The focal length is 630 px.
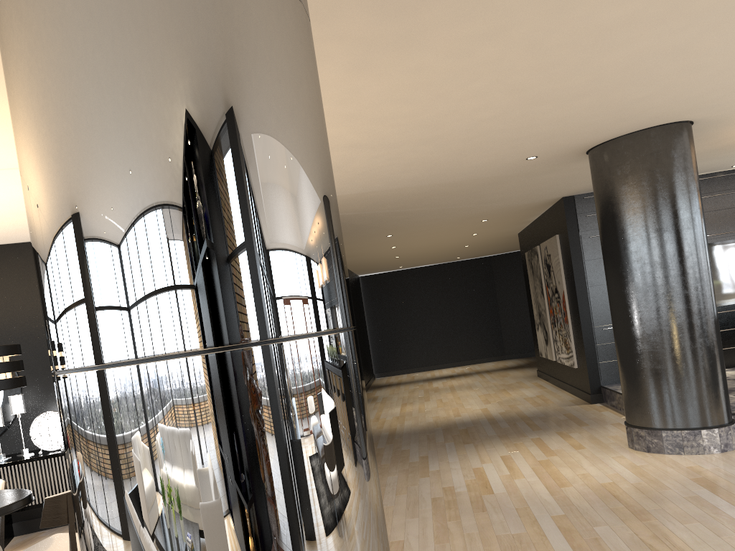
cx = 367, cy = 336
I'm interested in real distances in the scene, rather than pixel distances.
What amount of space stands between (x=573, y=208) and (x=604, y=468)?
13.5 ft

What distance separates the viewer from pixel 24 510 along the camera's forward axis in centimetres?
544

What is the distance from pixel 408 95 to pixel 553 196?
196 inches

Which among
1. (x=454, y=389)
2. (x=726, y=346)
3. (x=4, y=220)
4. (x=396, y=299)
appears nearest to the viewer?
(x=4, y=220)

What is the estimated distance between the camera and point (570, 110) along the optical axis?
14.4 feet

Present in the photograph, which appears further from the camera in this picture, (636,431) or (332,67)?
(636,431)

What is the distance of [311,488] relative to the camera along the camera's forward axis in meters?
0.96

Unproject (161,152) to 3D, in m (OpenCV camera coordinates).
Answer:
(-0.29, -0.25, 0.88)

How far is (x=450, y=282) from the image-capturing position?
54.2 ft

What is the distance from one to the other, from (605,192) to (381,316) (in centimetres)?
1129

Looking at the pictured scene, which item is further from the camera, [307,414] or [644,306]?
[644,306]

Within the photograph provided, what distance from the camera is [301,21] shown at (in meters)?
1.12

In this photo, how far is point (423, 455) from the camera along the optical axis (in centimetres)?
678

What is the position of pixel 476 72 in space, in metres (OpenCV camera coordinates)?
(0.58, -1.42, 3.40)

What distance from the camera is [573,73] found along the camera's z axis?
365 cm

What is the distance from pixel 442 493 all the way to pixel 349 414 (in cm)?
440

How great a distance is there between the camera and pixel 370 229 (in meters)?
8.62

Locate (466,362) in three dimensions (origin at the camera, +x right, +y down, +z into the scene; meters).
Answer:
(2.60, 0.69, 16.55)

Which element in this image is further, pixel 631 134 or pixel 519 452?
pixel 519 452

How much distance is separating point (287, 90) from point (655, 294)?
5.00 meters

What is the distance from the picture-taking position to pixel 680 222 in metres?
5.19

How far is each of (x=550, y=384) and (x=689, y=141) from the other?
6.08m

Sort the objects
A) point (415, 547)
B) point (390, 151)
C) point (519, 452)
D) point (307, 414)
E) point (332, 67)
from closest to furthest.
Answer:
point (307, 414) → point (332, 67) → point (415, 547) → point (390, 151) → point (519, 452)
